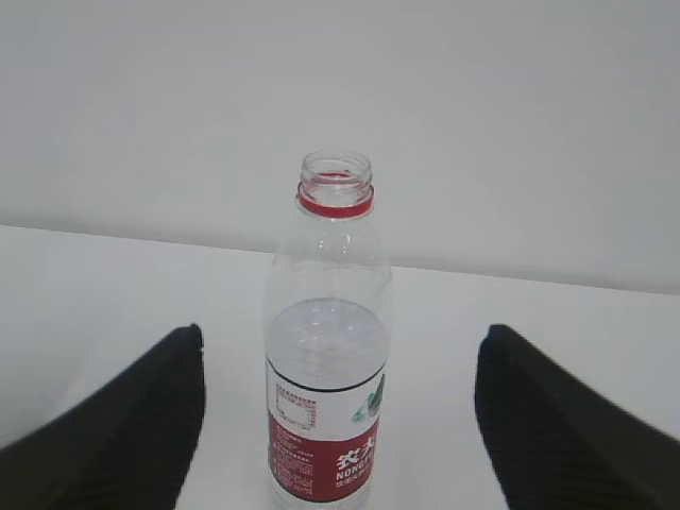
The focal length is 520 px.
> Which lies at the greater depth: the spot at pixel x=474, y=16 or the spot at pixel x=271, y=492? Use a full sentence.
In terms of distance to the camera, between the spot at pixel x=474, y=16 and the spot at pixel x=271, y=492 the larger belongs to the spot at pixel x=474, y=16.
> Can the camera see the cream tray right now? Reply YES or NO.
NO
> Depth reading at the bottle, in cm? Use a full sentence. Not visible? Then just say "absent".
Relative to the camera, the bottle sits at a depth of 23.1 cm.
